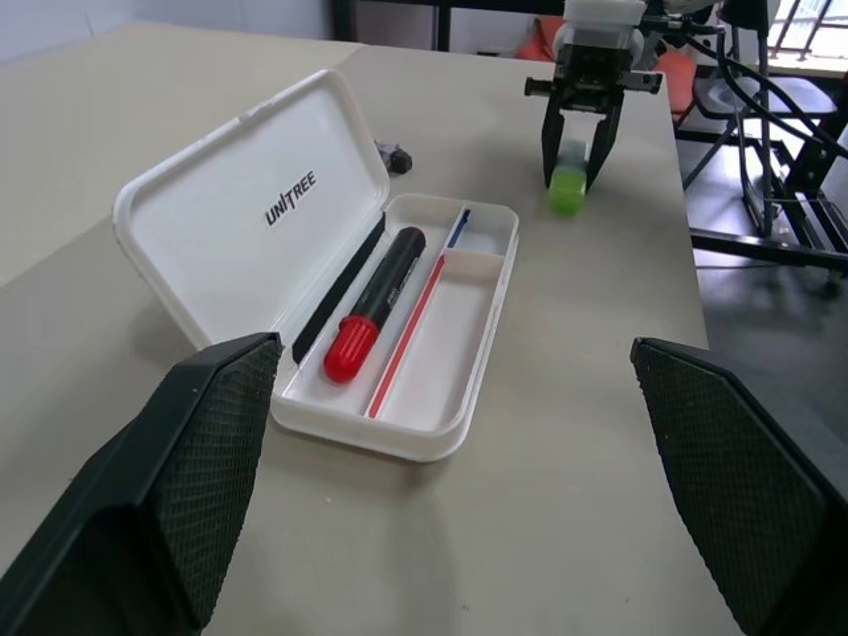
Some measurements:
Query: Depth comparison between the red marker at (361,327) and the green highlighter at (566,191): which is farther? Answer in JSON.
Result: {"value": "green highlighter"}
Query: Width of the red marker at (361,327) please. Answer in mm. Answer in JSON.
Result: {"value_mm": 16}
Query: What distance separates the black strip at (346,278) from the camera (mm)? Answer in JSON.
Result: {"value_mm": 268}
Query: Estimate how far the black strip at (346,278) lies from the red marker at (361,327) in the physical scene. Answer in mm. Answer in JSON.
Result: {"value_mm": 40}
